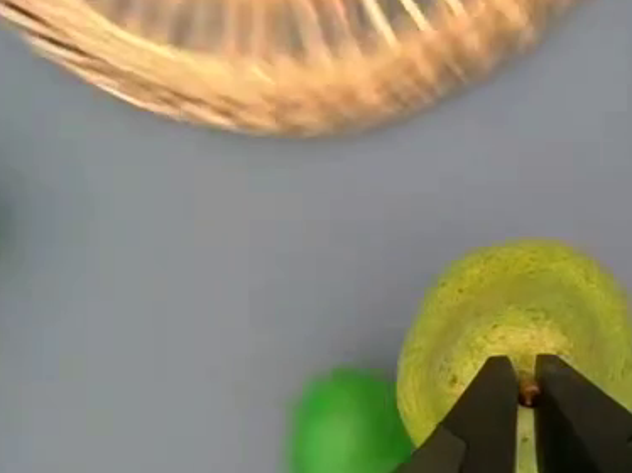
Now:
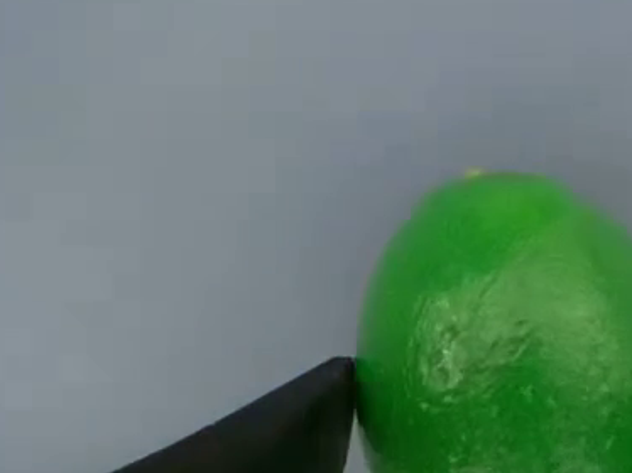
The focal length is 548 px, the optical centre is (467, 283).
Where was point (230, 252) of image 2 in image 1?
[235, 438]
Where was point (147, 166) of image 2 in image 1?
[192, 403]
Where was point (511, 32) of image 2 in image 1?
[344, 313]
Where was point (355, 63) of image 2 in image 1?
[278, 339]
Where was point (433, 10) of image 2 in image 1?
[308, 311]
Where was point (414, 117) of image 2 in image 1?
[309, 358]
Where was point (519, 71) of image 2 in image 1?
[352, 329]
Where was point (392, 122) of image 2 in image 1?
[300, 362]
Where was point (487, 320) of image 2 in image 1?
[324, 453]
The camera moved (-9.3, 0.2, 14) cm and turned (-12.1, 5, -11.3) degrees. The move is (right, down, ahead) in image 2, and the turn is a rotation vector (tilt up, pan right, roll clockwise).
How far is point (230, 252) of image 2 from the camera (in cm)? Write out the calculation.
Same point in image 1: (235, 438)
Lens distortion: small
Corrected for the turn = (235, 438) rotated by (12.1, -5, 11.3) degrees = (169, 270)
Parallax in x = 169 - 230 = -61 px
Pixels from centre = 169 - 467 = -298 px
Depth = (focal length · move right - pixels from centre · move ahead) / parallax = (548 · (-9.3) - (-298) · 14) / (-61) = (-5096.4 - (-4172)) / (-61) = -924.4 / (-61) = 15.2 cm
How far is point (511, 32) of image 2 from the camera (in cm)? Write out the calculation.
Same point in image 1: (344, 313)
Lens distortion: small
Corrected for the turn = (344, 313) rotated by (12.1, -5, 11.3) degrees = (298, 166)
Parallax in x = 298 - 511 = -213 px
Pixels from centre = 298 - 467 = -169 px
Depth = (focal length · move right - pixels from centre · move ahead) / parallax = (548 · (-9.3) - (-169) · 14) / (-213) = (-5096.4 - (-2366)) / (-213) = -2730.4 / (-213) = 12.8 cm
